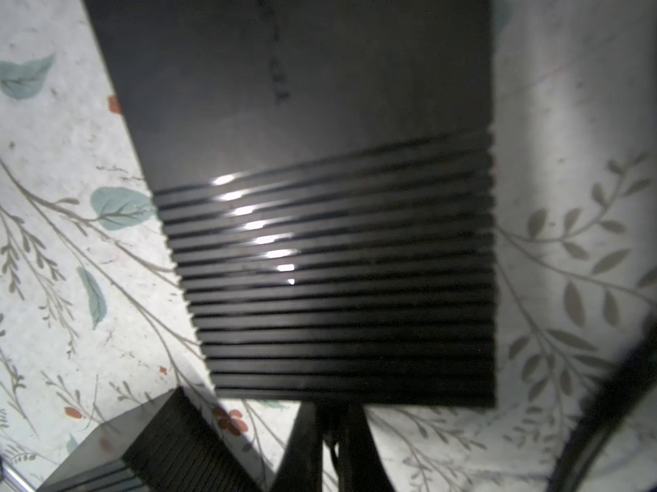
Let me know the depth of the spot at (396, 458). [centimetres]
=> 10.4 cm
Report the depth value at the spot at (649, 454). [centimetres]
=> 8.1 cm
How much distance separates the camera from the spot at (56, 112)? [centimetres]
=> 8.7 cm
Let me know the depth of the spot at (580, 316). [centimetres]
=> 7.2 cm
